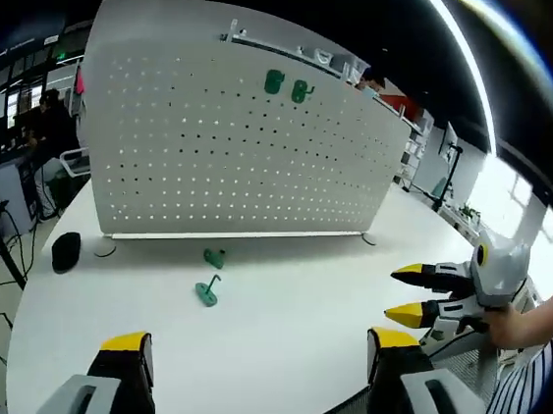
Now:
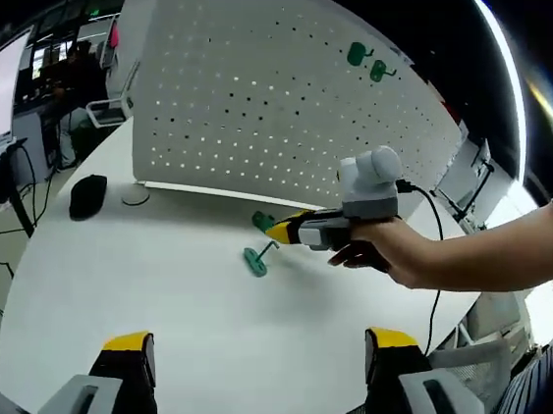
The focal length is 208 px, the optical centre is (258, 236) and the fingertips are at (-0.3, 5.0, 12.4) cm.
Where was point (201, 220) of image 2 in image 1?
[160, 263]
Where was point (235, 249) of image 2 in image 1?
[189, 285]
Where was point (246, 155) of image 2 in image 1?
[190, 200]
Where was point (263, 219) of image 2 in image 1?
[212, 255]
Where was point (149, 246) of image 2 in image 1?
[119, 290]
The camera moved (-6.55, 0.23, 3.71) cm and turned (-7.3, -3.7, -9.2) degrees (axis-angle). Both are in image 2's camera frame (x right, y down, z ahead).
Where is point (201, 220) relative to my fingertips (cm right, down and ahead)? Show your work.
Same point in image 1: (160, 263)
Lens distortion: too large to triangulate
Estimated depth ≈ 31.4 cm
Right of the camera ≈ -8.7 cm
Down from the camera ≈ -2.6 cm
From the fingertips = (right, down, depth) - fingertips = (-8.7, -2.6, 31.4) - (-0.3, 5.0, 12.4) = (-8.4, -7.6, 19.0) cm
Between the fingers? no
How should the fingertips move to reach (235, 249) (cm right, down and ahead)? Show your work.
Same point in image 1: (189, 285)
Lens distortion: too large to triangulate
Estimated depth ≈ 29.4 cm
Right of the camera = (x - centre x) * depth / focal length = (235 - 258) * 29.4 / 208 = -3.3 cm
Down from the camera = (y - centre y) * depth / focal length = (249 - 236) * 29.4 / 208 = 1.8 cm
From the fingertips = (right, down, depth) - fingertips = (-3.3, 1.8, 29.4) - (-0.3, 5.0, 12.4) = (-3.0, -3.2, 17.0) cm
Between the fingers? no
